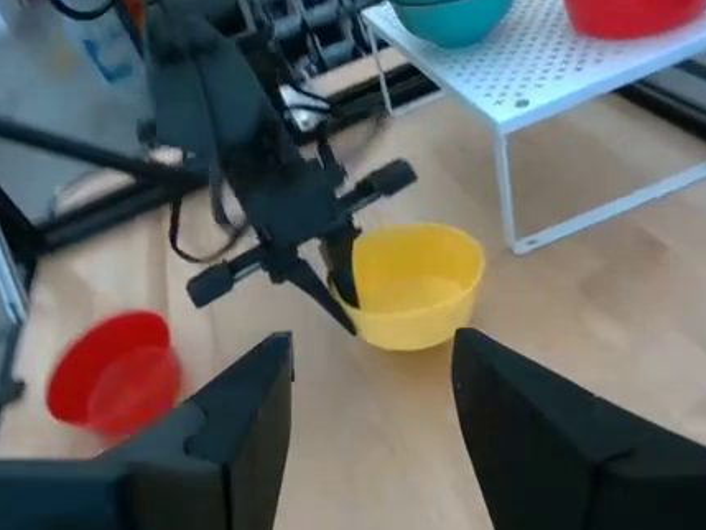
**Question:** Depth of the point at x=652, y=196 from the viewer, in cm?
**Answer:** About 47.5 centimeters.

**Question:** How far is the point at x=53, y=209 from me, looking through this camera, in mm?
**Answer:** About 741 millimeters.

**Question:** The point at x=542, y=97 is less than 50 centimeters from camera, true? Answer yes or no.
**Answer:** Yes.

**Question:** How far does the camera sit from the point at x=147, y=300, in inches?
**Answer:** About 22.2 inches.

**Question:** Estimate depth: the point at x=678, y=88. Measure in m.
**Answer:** About 0.548 meters.

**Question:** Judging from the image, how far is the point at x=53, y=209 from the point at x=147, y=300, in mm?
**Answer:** About 300 millimeters.

